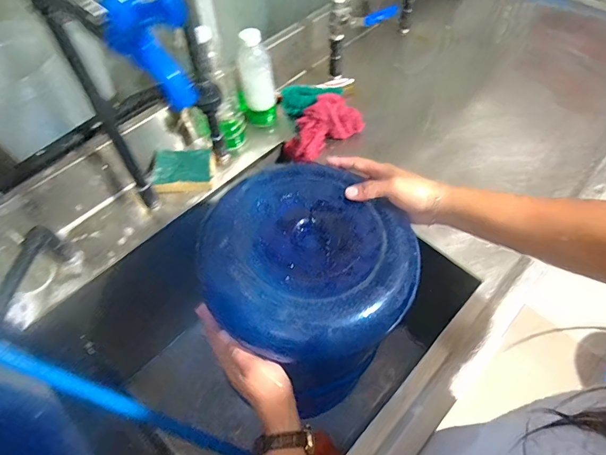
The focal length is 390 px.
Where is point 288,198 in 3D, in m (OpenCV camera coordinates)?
(-0.017, -0.034, 0.461)

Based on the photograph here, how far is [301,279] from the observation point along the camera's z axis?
40.4cm

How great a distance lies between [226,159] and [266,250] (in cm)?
35.5

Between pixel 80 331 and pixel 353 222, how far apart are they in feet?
1.62

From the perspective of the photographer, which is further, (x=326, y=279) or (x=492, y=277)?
(x=492, y=277)

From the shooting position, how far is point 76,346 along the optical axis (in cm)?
65.0

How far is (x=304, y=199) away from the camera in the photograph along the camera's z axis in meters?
0.46

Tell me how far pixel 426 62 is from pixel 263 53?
2.107ft

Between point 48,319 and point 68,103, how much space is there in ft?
1.05

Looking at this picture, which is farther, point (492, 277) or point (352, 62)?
point (352, 62)

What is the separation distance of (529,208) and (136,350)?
28.99 inches

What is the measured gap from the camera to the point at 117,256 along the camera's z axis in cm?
61.2

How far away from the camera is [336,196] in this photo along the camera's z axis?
18.27 inches

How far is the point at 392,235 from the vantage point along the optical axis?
44.2 cm

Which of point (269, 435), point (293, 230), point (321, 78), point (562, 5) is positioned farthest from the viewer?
point (562, 5)

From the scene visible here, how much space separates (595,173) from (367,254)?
20.51 inches

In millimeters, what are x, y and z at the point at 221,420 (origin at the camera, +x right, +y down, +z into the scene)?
(-172, 406, 818)

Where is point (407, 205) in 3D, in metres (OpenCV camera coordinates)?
(0.121, -0.025, 0.448)

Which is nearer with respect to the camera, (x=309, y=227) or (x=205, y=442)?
(x=309, y=227)

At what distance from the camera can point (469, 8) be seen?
41.09 inches

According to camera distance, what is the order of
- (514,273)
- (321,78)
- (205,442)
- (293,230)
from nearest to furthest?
(293,230), (514,273), (205,442), (321,78)

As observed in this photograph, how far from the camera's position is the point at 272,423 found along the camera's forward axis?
0.38 m

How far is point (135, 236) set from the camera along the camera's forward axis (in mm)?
635
